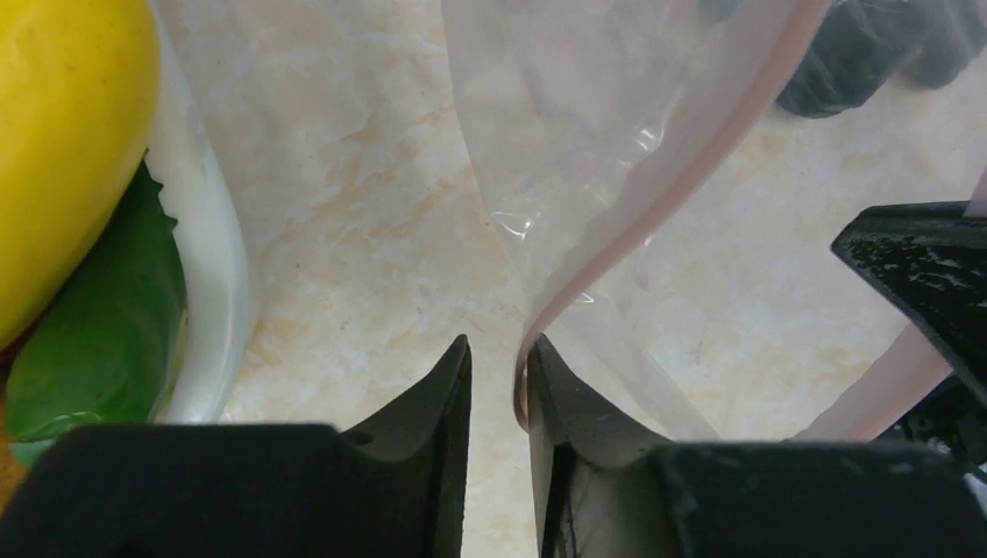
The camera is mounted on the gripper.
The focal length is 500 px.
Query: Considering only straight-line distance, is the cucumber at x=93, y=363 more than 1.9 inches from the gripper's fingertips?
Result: yes
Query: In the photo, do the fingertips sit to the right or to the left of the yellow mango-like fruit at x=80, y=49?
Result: right
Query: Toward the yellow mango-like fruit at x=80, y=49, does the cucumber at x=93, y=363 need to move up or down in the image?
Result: up
